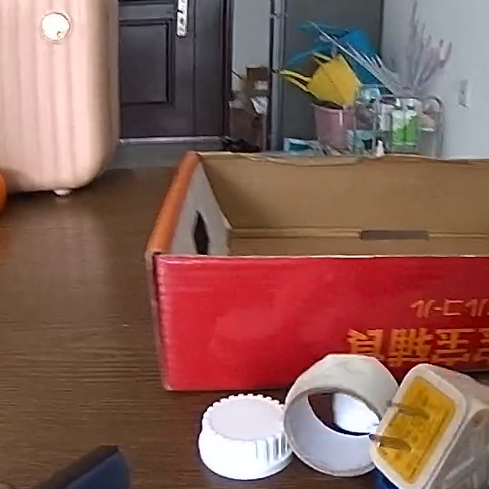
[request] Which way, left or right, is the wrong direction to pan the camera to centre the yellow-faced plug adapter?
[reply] Left
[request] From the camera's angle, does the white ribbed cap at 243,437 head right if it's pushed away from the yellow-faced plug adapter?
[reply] No
